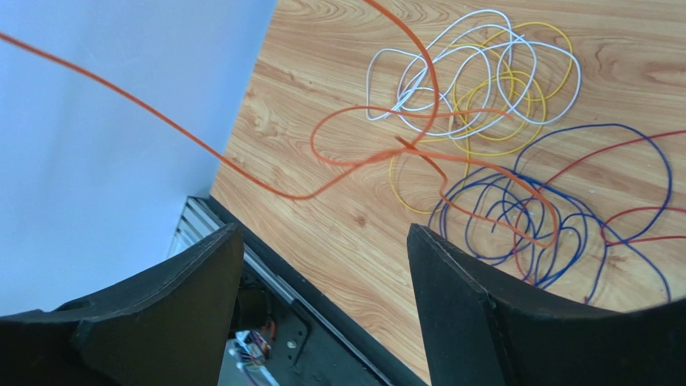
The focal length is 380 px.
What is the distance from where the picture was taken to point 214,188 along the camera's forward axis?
719mm

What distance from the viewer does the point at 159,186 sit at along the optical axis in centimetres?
72.6

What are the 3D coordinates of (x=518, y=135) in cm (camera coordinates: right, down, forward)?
(17.5, -5.8, 38.9)

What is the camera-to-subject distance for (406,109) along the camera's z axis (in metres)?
0.473

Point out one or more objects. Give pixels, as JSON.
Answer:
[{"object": "orange cable", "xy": [435, 92]}]

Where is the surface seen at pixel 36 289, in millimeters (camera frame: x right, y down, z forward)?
(-553, 174, 660)

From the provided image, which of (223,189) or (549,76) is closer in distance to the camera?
(549,76)

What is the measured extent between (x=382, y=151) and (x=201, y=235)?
0.424 m

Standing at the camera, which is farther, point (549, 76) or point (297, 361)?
point (297, 361)

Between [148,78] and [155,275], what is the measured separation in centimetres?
64.3

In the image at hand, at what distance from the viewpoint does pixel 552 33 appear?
1.242 feet

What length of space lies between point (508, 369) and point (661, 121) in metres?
0.352

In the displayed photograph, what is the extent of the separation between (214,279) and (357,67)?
1.530ft

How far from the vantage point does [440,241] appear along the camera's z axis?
121 mm

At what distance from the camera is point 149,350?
72 mm

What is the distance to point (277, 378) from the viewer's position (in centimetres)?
55.3

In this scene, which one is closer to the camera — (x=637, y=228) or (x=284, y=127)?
(x=637, y=228)

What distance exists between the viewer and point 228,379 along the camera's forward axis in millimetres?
616
